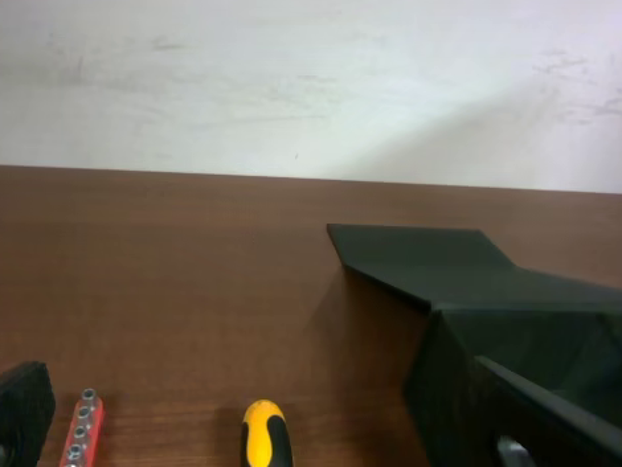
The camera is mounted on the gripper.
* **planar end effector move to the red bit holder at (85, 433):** 0.099 meters left; 0.139 meters down.
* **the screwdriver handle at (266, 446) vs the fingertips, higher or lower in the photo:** Lower.
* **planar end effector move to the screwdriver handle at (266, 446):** 0.005 meters right; 0.137 meters down.
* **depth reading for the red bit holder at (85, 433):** 0.244 meters.
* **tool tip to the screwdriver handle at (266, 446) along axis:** 0.087 meters.
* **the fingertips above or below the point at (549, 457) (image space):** Above.
